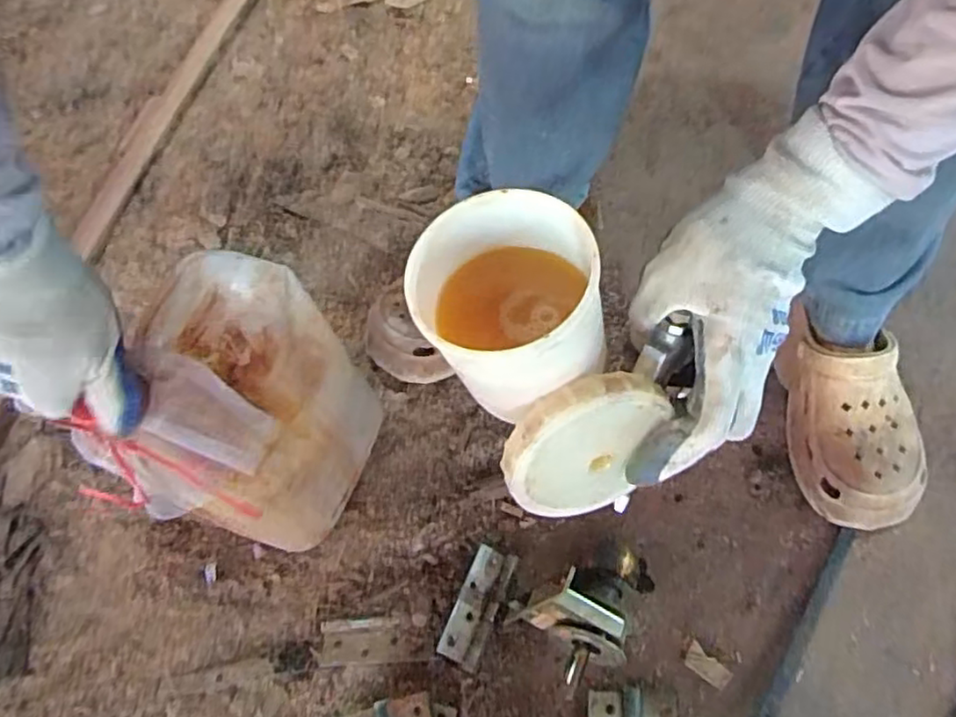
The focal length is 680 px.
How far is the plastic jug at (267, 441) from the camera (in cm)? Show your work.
Edge pixels: (299, 280), (152, 517)
Actual size ~ 22.7 cm
Size in pixels = sqrt((299 - 152)**2 + (517 - 280)**2) = 279 px
Distance = focal length * actual size / size in pixels = 680 * 22.7 / 279 = 55.3 cm
